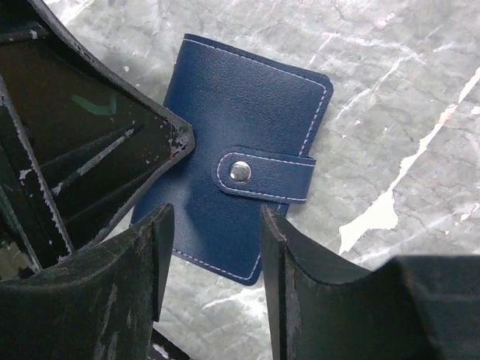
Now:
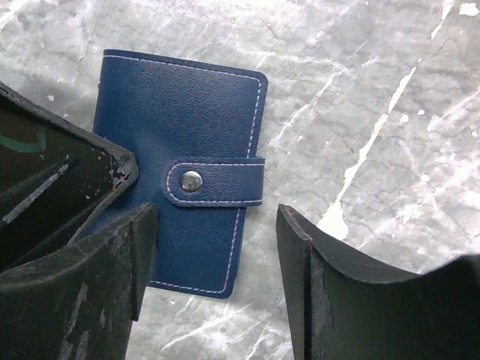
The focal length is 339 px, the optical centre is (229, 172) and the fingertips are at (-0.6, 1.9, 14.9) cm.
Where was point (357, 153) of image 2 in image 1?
[417, 143]
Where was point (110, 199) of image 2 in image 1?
[166, 166]
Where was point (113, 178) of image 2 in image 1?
[172, 147]
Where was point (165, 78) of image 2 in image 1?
[235, 69]
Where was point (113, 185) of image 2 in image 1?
[171, 153]
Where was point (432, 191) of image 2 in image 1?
out of view
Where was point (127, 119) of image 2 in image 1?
[193, 101]
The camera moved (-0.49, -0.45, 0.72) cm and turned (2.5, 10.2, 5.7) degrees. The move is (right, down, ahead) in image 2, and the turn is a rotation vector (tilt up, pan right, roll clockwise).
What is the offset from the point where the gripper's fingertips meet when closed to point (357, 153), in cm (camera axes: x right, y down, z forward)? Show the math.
Same point in image 1: (417, 143)
Lens distortion: small, but there's too little parallax to triangulate reliably
Depth ≈ 16.7 cm
Right of the camera = (x - centre x) * depth / focal length = (357 - 229) * 16.7 / 339 = 6.3 cm
Down from the camera = (y - centre y) * depth / focal length = (153 - 172) * 16.7 / 339 = -0.9 cm
From the fingertips = (right, down, depth) - fingertips = (6.3, -0.9, 16.7) - (-0.6, 1.9, 14.9) = (6.9, -2.8, 1.8) cm
Between the fingers? no
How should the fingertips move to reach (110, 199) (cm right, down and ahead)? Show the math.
Same point in image 1: (166, 166)
Lens distortion: small
Without the rotation = (166, 166) rotated by (-2.5, -10.2, -5.7) degrees = (101, 191)
Shift in x = 101 - 110 = -9 px, too small to triangulate
Depth ≈ 13.5 cm
Right of the camera = (x - centre x) * depth / focal length = (110 - 229) * 13.5 / 339 = -4.7 cm
Down from the camera = (y - centre y) * depth / focal length = (199 - 172) * 13.5 / 339 = 1.1 cm
From the fingertips = (right, down, depth) - fingertips = (-4.7, 1.1, 13.5) - (-0.6, 1.9, 14.9) = (-4.1, -0.8, -1.4) cm
Between the fingers? maybe
